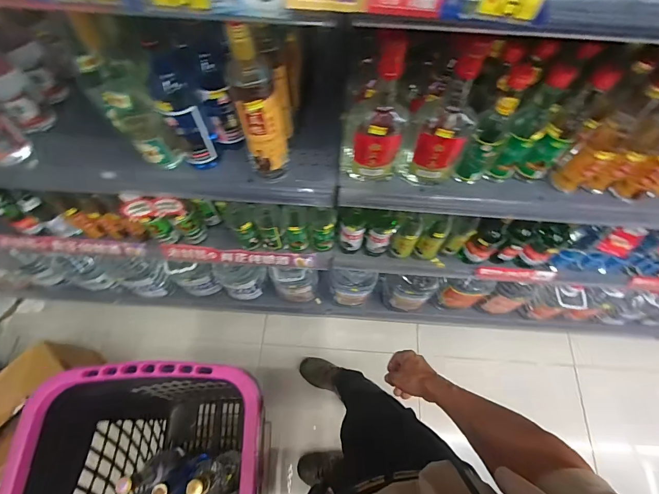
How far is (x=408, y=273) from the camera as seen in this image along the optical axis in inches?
37.74

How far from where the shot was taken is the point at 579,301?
3.411ft

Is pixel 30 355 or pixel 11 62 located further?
pixel 30 355

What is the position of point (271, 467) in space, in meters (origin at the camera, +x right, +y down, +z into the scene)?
(-0.196, 0.753, 1.153)

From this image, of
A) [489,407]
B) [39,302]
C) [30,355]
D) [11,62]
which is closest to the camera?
[489,407]

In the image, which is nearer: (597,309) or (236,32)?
(236,32)

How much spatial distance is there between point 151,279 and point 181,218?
0.387 metres

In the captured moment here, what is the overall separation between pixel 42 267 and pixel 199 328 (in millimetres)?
516

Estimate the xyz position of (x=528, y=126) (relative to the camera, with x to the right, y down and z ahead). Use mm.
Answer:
(298, -180, 509)

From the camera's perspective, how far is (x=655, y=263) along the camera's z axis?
864 mm

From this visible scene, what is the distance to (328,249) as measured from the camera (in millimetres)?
906

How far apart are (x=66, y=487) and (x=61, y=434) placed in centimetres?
9.6

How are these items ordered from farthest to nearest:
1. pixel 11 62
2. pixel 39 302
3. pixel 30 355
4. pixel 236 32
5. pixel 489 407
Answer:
1. pixel 39 302
2. pixel 30 355
3. pixel 11 62
4. pixel 489 407
5. pixel 236 32

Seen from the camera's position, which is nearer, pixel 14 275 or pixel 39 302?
pixel 14 275

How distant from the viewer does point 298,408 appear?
4.066 feet

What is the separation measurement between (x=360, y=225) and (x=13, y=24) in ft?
2.380

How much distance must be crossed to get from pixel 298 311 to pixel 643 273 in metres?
1.029

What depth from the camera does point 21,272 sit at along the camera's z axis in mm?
1079

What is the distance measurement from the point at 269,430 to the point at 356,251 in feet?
2.397

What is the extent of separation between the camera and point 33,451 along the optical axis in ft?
1.787

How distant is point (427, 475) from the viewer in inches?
13.52

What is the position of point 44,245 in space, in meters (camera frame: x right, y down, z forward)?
(-0.757, -0.002, 0.913)

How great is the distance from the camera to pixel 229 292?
1.195 meters
